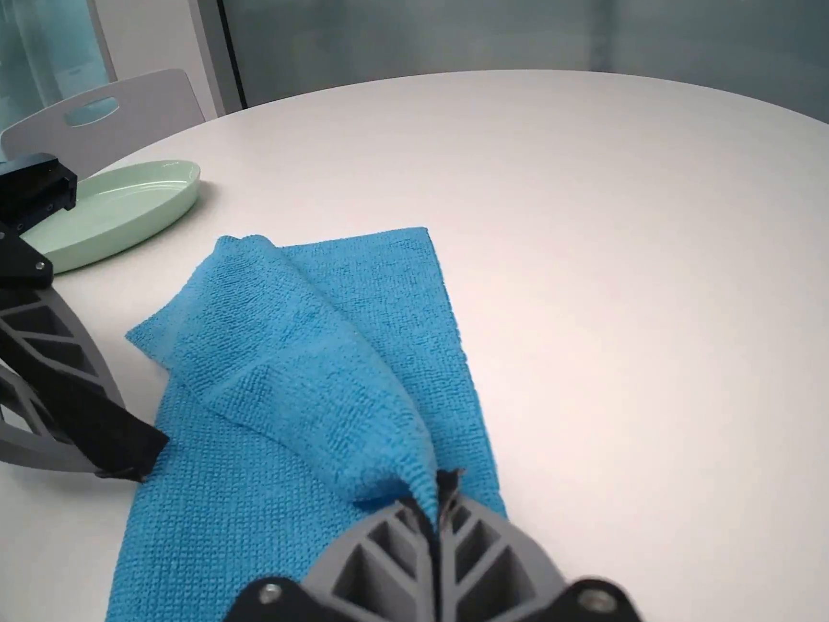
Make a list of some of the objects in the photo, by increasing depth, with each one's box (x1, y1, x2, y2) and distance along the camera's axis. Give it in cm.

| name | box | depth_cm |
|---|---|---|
| light green plate | [23, 160, 200, 274] | 37.3 |
| gray plastic chair | [0, 69, 204, 178] | 84.2 |

